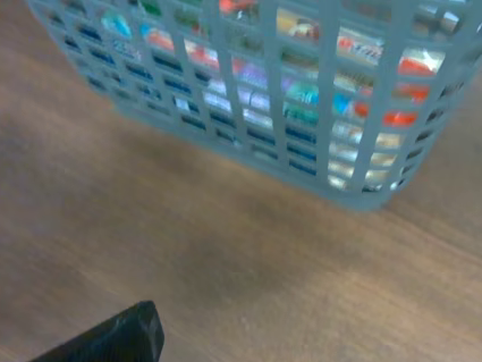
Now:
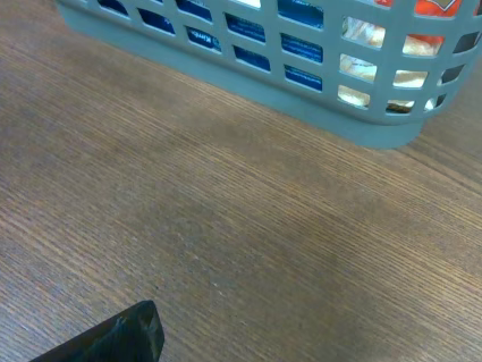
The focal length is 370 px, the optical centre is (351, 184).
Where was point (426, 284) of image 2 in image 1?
[392, 315]
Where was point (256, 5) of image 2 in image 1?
[269, 123]
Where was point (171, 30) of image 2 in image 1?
[204, 127]
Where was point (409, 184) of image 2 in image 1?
[382, 238]
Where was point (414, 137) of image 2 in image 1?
[386, 201]
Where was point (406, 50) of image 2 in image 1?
[373, 158]
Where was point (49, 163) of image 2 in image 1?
[118, 231]
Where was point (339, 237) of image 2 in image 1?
[330, 282]
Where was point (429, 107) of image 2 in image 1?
[393, 186]
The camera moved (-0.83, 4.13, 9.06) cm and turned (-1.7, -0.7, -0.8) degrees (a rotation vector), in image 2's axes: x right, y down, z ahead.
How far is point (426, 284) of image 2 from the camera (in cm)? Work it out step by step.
Match in image 1: (392, 315)
Lens distortion: small
With the camera's turn undone = (392, 315) rotated by (1.7, 0.7, 0.8) degrees = (394, 304)
Disparity in x = 394 - 426 = -32 px
Pixels from centre = 394 - 351 = 43 px
Depth = (focal length * move right - pixels from centre * move ahead) / disparity = (370 * (-0.83) - 43 * 9.06) / (-32) = (-307.1 - 389.58) / (-32) = -696.68 / (-32) = 21.8 cm
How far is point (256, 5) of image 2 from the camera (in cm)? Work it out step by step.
Match in image 1: (269, 123)
Lens distortion: small
With the camera's turn undone = (269, 123) rotated by (1.7, 0.7, 0.8) degrees = (274, 111)
Disparity in y = 111 - 5 = 106 px
Pixels from centre = 111 - 184 = -73 px
Depth = (focal length * move down - pixels from centre * move ahead) / disparity = (370 * 4.13 - (-73) * 9.06) / 106 = (1528.1 - (-661.38)) / 106 = 2189.48 / 106 = 20.7 cm
